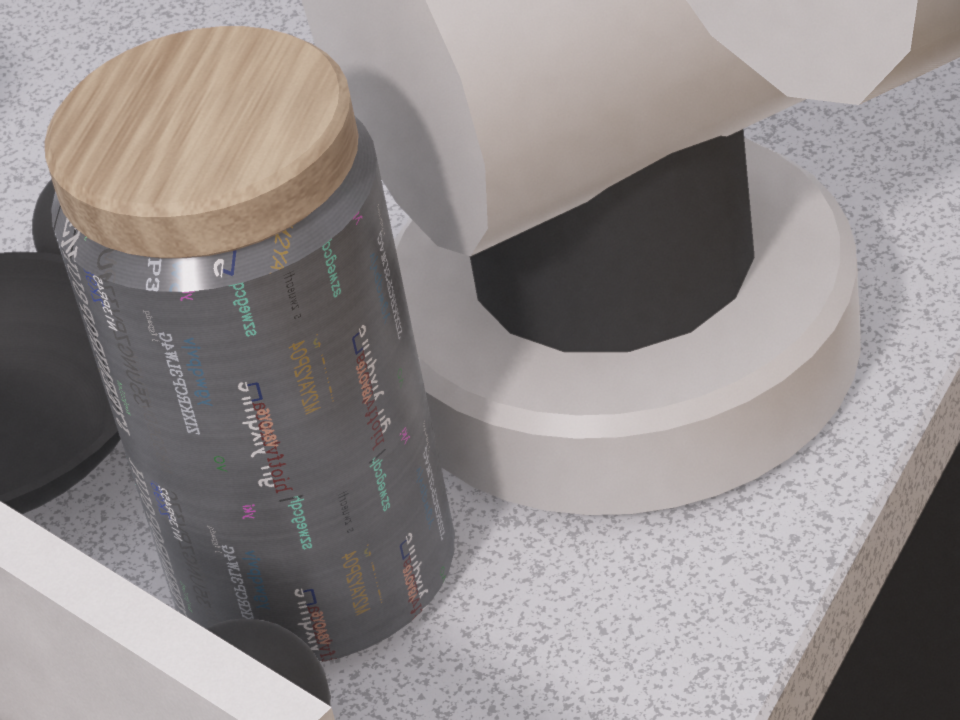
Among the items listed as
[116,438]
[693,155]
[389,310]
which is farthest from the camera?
[116,438]

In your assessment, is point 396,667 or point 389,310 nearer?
point 389,310

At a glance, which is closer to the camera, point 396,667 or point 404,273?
point 396,667

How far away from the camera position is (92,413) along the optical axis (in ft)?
2.306

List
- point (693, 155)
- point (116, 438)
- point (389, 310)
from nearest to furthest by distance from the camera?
point (389, 310)
point (693, 155)
point (116, 438)

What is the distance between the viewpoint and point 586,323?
0.642 meters

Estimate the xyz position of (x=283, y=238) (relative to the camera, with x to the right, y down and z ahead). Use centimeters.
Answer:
(-4.2, -2.6, 54.6)

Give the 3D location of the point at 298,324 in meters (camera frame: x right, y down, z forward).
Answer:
(-0.039, -0.008, 0.556)

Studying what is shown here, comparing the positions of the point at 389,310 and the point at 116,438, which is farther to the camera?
the point at 116,438

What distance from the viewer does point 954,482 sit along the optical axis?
3.361 feet

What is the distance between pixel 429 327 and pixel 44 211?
131 millimetres

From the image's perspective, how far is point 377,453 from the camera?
1.941ft

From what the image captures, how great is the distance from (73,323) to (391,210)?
102mm

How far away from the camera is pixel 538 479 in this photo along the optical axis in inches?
25.42

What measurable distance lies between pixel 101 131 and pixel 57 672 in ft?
0.394

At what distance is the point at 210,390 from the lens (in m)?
0.562

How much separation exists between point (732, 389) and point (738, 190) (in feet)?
0.167

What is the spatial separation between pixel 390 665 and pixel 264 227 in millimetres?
136

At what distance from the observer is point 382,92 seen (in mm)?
612

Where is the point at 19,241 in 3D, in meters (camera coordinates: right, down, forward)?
(-0.139, -0.036, 0.773)

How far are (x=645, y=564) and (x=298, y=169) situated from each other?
0.157m

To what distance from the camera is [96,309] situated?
56.2 cm

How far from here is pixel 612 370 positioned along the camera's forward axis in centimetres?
64.2
